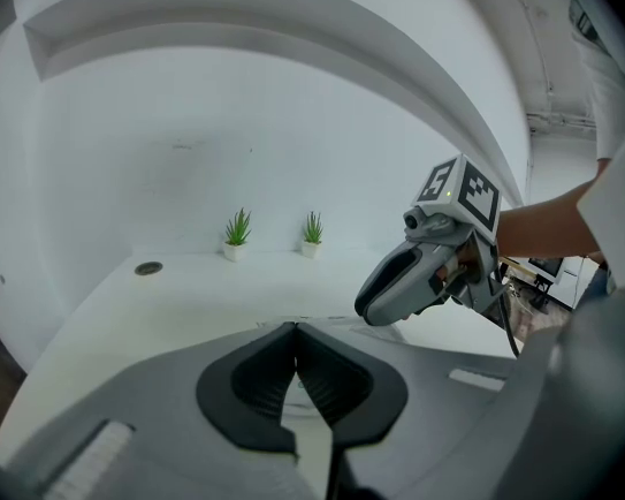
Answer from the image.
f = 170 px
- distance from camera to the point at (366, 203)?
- 61 cm or so.
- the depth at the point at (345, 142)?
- Looks like 49 cm.
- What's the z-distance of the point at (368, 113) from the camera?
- Roughly 49 cm from the viewpoint.
